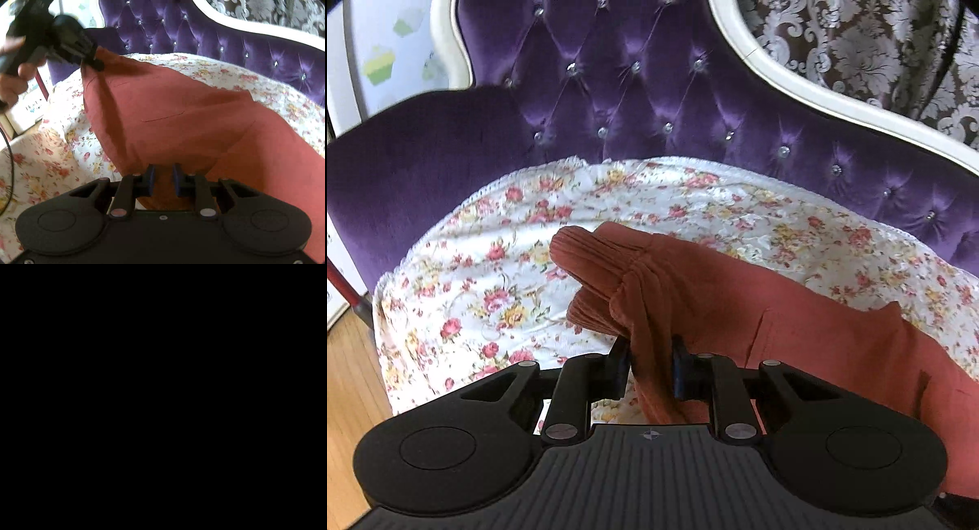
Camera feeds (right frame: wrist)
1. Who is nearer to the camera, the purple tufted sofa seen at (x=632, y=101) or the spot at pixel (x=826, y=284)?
spot at pixel (x=826, y=284)
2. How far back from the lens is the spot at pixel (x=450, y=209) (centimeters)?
35.0
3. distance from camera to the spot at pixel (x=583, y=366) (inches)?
3.7
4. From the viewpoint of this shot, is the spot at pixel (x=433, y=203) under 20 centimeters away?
No.
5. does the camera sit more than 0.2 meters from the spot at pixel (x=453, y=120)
Yes.
